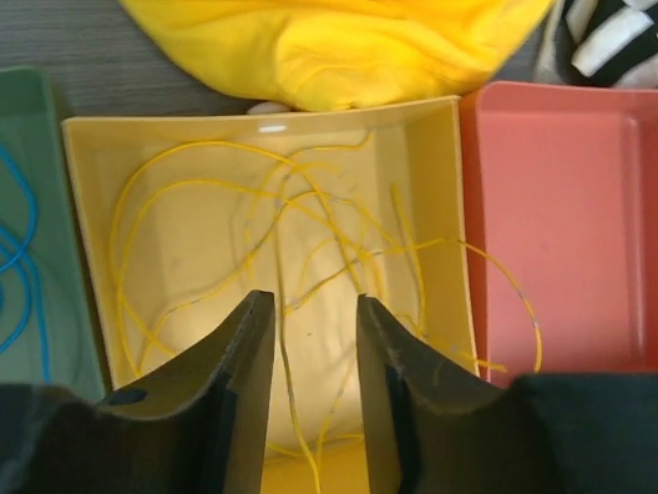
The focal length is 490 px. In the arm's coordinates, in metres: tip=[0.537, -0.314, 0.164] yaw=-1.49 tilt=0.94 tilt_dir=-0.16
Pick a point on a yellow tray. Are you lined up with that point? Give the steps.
Yellow tray: at (192, 238)
Going straight down, the gripper lands at: (242, 279)
Gap right in the image: about -0.028 m
Gap up in the image: about 0.023 m
Image right, in the arm's axes = (cos(yaw), sin(yaw)) = (cos(-1.49), sin(-1.49)) = (0.081, -0.997)
Image up, in the arm's axes = (-sin(yaw), cos(yaw)) = (0.997, 0.081)
Move = gap right * image right + gap up * image up = -0.028 * (0.081, -0.997) + 0.023 * (0.997, 0.081) = (0.021, 0.030) m
Target = tip + move = (0.537, -0.314) + (0.021, 0.030) = (0.558, -0.284) m
Length of the move = sqrt(0.021^2 + 0.030^2) = 0.037 m
Lined up (within 0.02 m)? 0.037 >= 0.02, so no
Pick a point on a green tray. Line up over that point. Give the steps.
Green tray: at (13, 102)
Going straight down, the gripper lands at: (242, 279)
Gap right in the image: about -0.110 m
Gap up in the image: about 0.083 m
Image right, in the arm's axes = (cos(yaw), sin(yaw)) = (cos(-1.49), sin(-1.49)) = (0.081, -0.997)
Image up, in the arm's axes = (-sin(yaw), cos(yaw)) = (0.997, 0.081)
Move = gap right * image right + gap up * image up = -0.110 * (0.081, -0.997) + 0.083 * (0.997, 0.081) = (0.074, 0.116) m
Target = tip + move = (0.537, -0.314) + (0.074, 0.116) = (0.611, -0.198) m
Length of the move = sqrt(0.074^2 + 0.116^2) = 0.138 m
Already lined up (within 0.02 m)? 0.138 >= 0.02, so no
